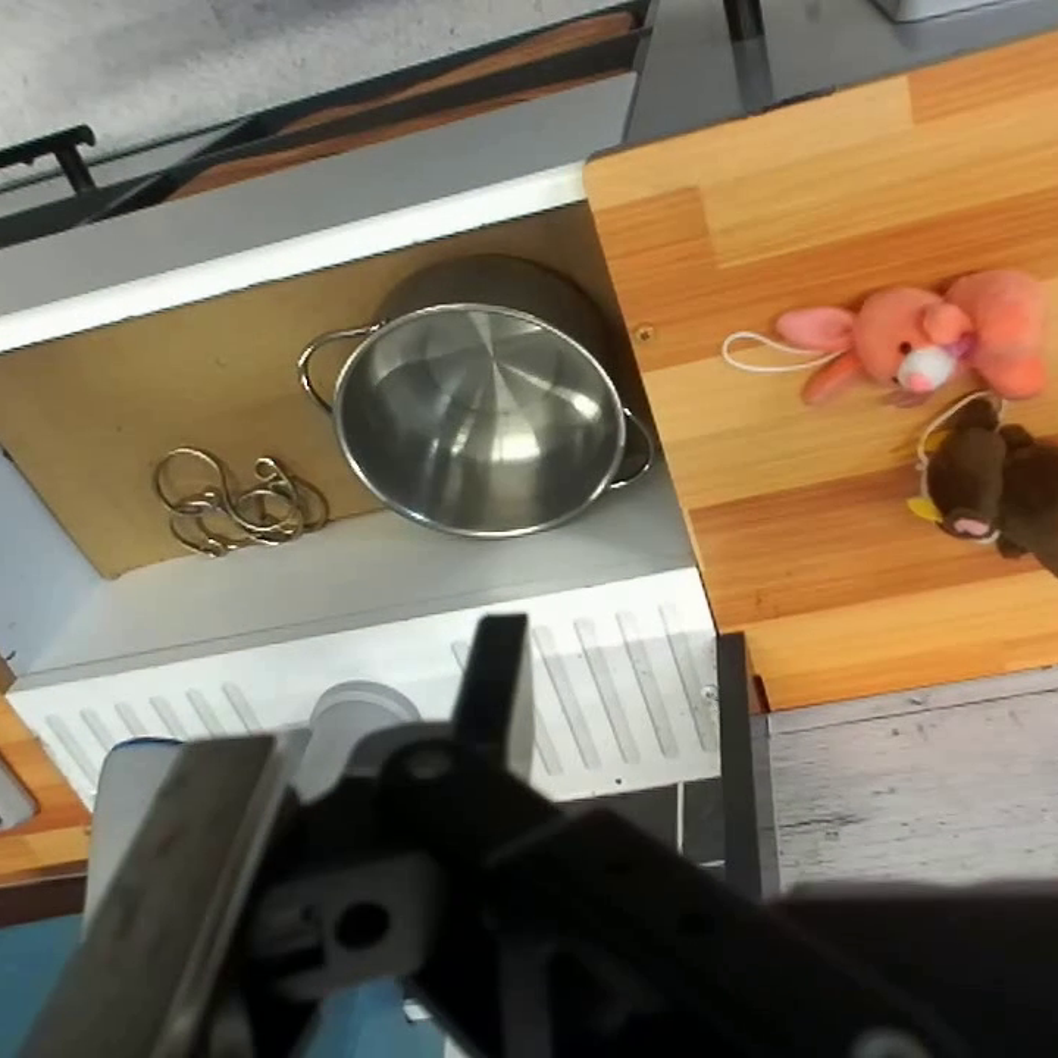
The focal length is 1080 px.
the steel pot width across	0.125m
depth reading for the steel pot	0.474m
